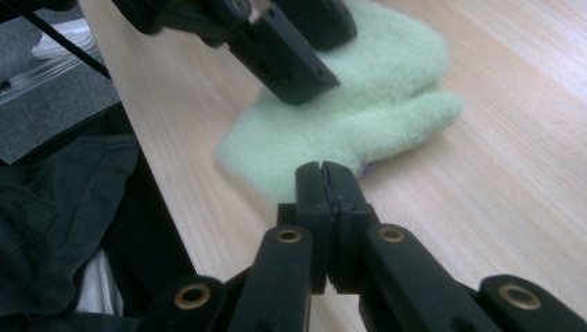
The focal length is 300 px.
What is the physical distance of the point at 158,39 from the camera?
7.41 inches

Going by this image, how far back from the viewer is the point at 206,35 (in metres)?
0.10

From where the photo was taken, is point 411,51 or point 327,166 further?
point 411,51

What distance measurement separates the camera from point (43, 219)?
0.764 feet

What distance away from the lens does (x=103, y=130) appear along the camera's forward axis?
27.3 cm

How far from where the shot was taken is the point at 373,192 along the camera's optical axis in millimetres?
132

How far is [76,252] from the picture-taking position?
212mm

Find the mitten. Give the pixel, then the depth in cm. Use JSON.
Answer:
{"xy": [374, 104], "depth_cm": 13.1}

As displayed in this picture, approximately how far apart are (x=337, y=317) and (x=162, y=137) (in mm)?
119

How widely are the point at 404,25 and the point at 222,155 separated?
0.11 metres

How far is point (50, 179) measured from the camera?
252 mm

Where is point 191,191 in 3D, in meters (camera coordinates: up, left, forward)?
(-0.012, 0.048, 0.141)

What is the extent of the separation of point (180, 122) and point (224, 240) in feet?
0.23

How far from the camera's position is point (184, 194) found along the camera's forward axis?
0.462ft

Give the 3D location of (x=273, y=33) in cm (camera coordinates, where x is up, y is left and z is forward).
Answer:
(4.9, 0.7, 11.0)

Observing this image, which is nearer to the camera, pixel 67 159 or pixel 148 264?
pixel 148 264

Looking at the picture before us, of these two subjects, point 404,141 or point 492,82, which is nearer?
point 404,141
